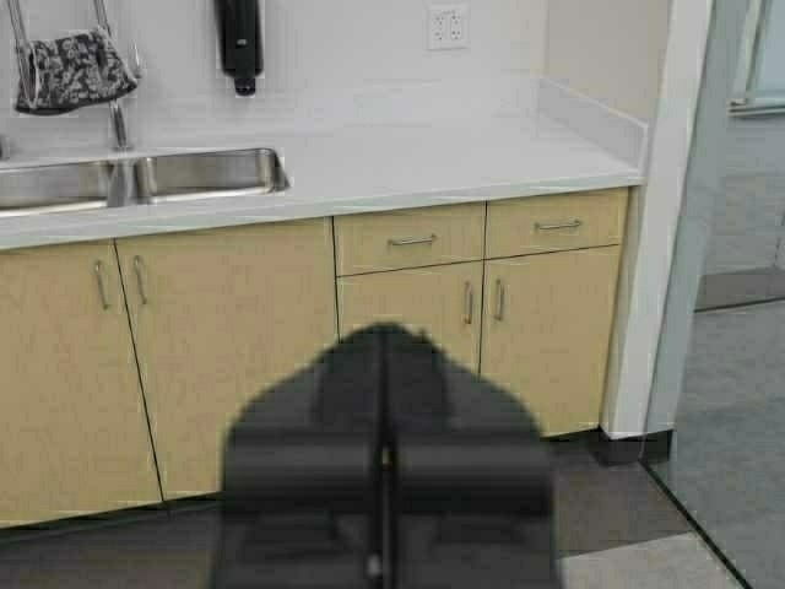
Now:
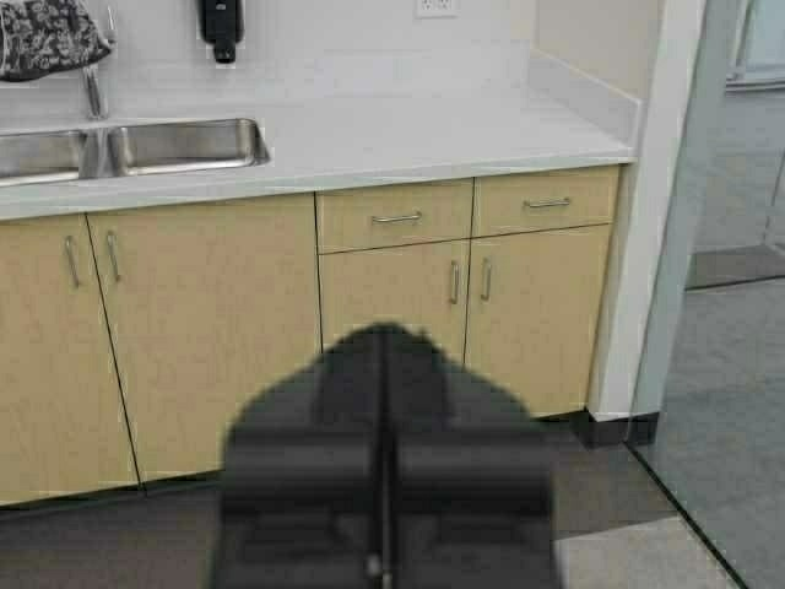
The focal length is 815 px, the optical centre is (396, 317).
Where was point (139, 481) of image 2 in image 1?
[162, 500]
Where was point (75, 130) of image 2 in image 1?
[103, 161]
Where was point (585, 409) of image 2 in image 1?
[599, 428]
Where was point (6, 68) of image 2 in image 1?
[38, 102]
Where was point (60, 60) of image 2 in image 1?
[89, 95]
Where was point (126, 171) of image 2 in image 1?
[151, 199]
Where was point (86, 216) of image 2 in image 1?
[115, 242]
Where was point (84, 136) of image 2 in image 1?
[110, 166]
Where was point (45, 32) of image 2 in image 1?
[75, 68]
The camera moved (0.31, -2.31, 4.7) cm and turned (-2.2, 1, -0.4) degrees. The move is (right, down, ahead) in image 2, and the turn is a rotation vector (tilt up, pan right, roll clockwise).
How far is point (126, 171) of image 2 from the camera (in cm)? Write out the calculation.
Same point in image 1: (151, 199)
Lens distortion: small
With the camera's turn undone = (151, 199) rotated by (2.2, -1, 0.4) degrees = (135, 164)
Disparity in x = 135 − 126 = 9 px, too small to triangulate
Estimated depth ≈ 184.7 cm
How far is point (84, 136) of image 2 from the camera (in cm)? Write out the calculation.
Same point in image 1: (110, 166)
Lens distortion: small
With the camera's turn undone = (110, 166) rotated by (2.2, -1, 0.4) degrees = (93, 130)
Disparity in x = 93 − 84 = 9 px, too small to triangulate
Estimated depth ≈ 180.1 cm
